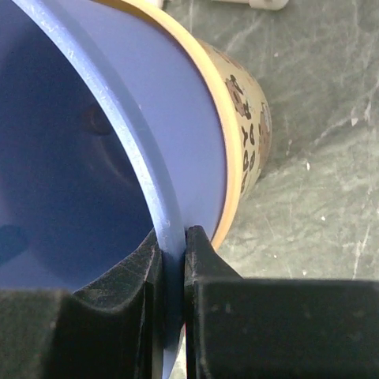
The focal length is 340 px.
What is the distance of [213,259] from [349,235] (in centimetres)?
36.3

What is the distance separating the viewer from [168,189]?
110 millimetres

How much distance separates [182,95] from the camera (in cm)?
14.8

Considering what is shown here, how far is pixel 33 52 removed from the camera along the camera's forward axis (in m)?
0.202

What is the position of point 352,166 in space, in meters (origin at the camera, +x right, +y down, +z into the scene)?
(0.196, -0.027, 0.407)

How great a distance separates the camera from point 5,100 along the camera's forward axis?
0.214 m

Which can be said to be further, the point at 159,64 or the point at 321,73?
the point at 321,73

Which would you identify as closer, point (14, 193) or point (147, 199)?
point (147, 199)

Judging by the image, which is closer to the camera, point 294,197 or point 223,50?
point 294,197

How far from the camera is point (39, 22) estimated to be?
0.321ft

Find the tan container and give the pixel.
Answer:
(248, 118)

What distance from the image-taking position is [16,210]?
0.749 feet

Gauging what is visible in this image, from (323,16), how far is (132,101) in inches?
16.38

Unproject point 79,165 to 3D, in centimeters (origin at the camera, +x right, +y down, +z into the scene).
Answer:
(-8.0, -1.8, 25.1)

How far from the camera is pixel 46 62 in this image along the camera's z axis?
211 millimetres

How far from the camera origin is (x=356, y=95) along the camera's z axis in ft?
1.331

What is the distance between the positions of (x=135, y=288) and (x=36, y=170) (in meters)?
0.186

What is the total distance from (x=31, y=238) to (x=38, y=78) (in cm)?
10.4
